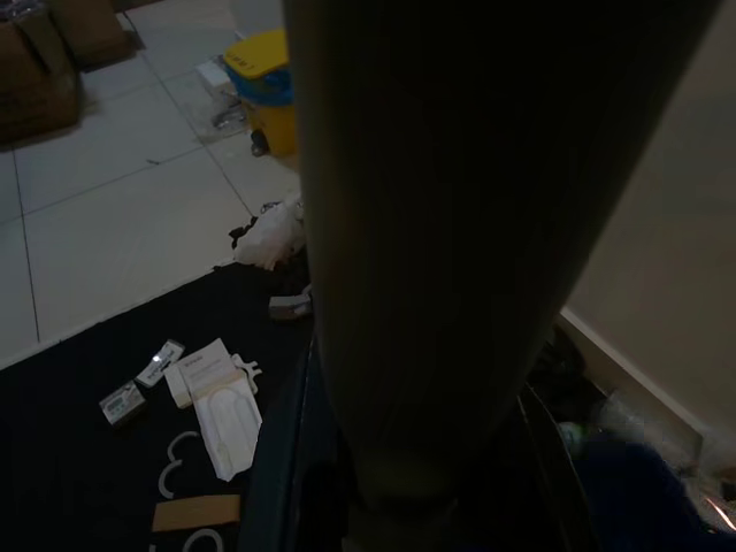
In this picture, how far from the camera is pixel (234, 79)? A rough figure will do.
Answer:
70 cm
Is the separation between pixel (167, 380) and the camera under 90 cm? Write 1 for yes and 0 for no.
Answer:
1
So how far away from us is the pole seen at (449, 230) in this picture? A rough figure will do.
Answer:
5 cm
